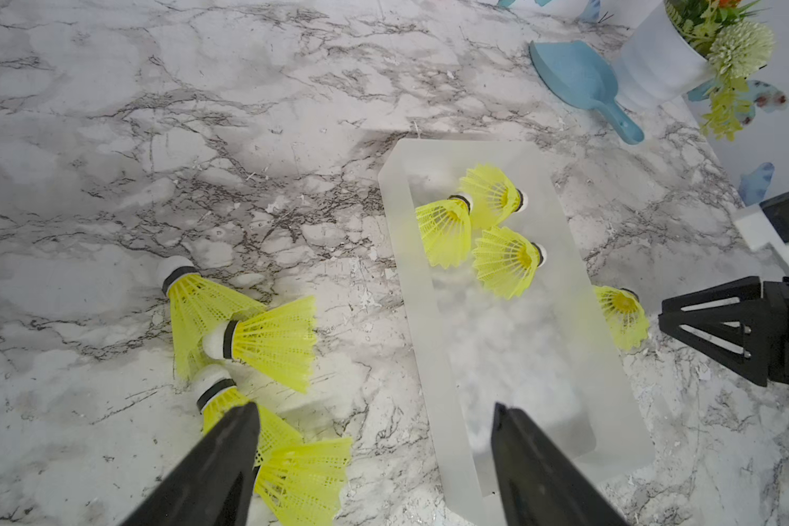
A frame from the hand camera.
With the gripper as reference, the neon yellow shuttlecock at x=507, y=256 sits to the right.
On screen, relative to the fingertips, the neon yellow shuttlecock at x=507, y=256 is higher.
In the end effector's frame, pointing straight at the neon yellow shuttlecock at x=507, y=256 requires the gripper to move down.
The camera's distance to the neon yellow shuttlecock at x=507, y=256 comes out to 34.6 cm.
